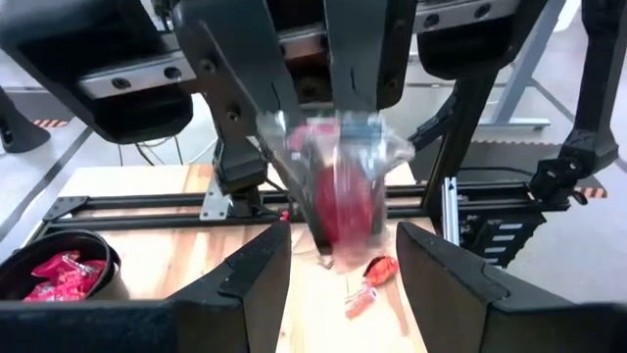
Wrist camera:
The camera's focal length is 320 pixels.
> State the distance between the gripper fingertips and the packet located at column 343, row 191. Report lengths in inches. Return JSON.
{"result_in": 1.5}
